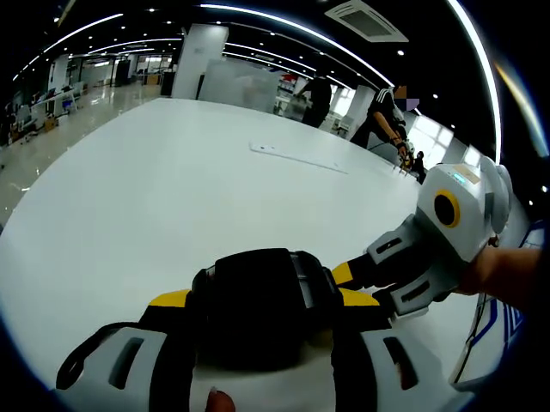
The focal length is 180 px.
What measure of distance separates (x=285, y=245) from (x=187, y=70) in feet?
15.52

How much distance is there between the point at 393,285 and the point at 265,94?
1092mm

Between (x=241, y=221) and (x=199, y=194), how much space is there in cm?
7.1

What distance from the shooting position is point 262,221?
0.761ft

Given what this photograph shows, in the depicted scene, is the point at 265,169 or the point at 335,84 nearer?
the point at 265,169

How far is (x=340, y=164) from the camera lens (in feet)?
1.86

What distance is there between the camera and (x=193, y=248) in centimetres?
16.7

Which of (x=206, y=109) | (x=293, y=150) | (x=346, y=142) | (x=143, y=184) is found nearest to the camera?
(x=143, y=184)

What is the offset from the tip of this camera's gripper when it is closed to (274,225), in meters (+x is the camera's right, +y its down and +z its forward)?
(0.001, -0.038, 0.118)

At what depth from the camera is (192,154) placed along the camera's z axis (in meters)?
0.31

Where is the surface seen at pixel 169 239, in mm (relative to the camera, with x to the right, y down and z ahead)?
(-103, 32, 164)

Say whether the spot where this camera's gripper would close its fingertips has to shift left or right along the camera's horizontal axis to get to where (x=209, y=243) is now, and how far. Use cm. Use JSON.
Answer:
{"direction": "left", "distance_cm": 6.8}

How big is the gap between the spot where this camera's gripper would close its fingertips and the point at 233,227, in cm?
11.1

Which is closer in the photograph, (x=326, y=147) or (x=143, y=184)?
(x=143, y=184)

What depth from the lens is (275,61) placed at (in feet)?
15.12

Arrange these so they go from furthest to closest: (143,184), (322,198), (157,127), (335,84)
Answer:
(335,84), (157,127), (322,198), (143,184)

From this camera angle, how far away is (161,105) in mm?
573

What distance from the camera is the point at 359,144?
125.7 centimetres

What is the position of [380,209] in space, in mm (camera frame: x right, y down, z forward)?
(270, 2, 394)

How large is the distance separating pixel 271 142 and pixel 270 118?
0.39m

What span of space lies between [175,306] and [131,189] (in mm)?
201

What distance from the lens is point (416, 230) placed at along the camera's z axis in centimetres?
12.5

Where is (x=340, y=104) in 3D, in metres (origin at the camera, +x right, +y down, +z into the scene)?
(2.437, -3.672, 5.276)

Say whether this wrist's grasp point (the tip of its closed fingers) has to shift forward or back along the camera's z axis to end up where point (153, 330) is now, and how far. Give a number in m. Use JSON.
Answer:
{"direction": "back", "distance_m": 0.058}

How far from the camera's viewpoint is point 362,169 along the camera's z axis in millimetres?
637

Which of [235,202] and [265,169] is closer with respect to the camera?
[235,202]

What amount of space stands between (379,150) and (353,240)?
131.9cm
